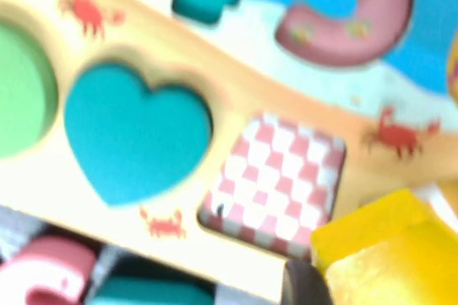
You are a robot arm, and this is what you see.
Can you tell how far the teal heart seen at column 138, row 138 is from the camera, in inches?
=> Approx. 4.5 inches
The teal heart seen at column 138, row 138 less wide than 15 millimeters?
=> No
